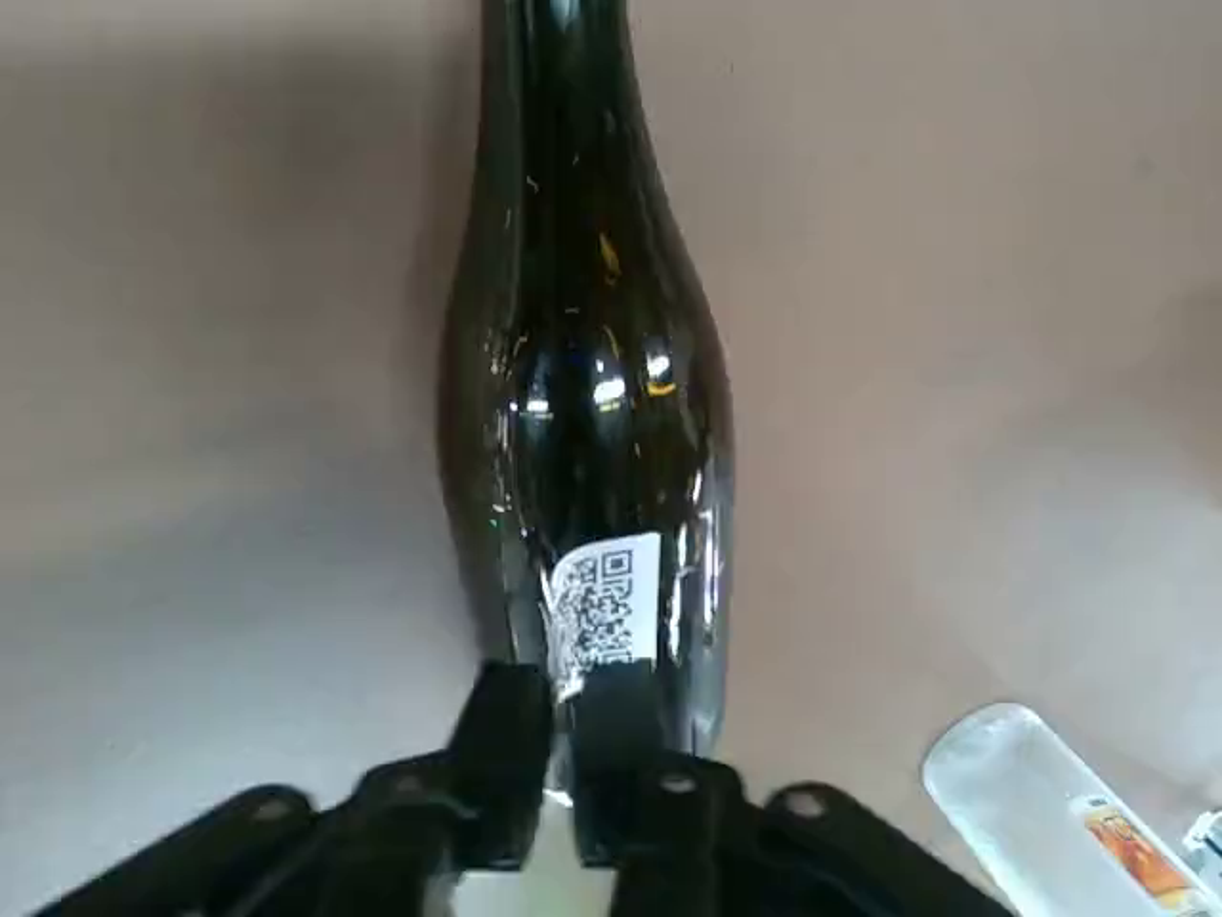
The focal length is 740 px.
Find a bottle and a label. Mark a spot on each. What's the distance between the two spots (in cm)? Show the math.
Bottle: at (585, 409), depth ~ 17.7 cm
Label: at (604, 608), depth ~ 19.0 cm
Gap in the image plane ~ 5.0 cm
Depth gap = 19.0 - 17.7 = 1.3 cm
Straight-line distance = sqrt(gap in the image plane**2 + depth gap**2) = sqrt(5.0**2 + 1.3**2) = 5.2 cm
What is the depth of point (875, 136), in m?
0.240
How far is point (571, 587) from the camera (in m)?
0.188
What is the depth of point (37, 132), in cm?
16.8
